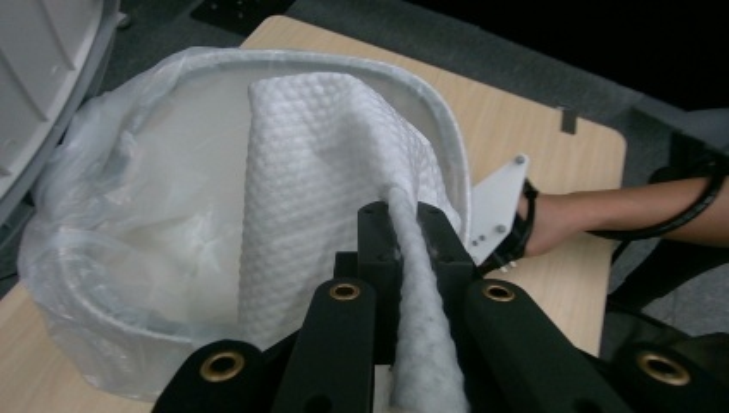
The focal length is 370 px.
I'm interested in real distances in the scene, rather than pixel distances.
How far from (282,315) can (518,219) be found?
23.7cm

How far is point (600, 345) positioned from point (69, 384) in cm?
61.8

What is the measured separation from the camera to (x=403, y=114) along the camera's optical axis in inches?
9.94

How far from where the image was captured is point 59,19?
174 mm

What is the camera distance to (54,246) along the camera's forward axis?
6.76 inches

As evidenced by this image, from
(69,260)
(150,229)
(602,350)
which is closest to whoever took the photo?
(69,260)

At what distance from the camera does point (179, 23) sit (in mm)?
1578

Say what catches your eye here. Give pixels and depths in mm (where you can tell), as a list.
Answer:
- white paper towel (318, 198): 147 mm
- clear bag (78, 214)

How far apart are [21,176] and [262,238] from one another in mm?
117

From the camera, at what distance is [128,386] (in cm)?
20.1

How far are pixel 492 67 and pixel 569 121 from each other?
108.8 cm

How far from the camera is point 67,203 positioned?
17.7 cm

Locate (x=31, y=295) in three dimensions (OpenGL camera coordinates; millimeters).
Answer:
(-154, -41, -171)

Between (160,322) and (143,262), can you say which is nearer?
(160,322)

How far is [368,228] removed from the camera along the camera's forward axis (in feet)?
0.305

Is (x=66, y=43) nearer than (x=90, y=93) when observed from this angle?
Yes

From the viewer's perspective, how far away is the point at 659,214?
0.376 meters

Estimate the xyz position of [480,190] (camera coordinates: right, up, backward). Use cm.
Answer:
(9.0, 1.3, -29.1)
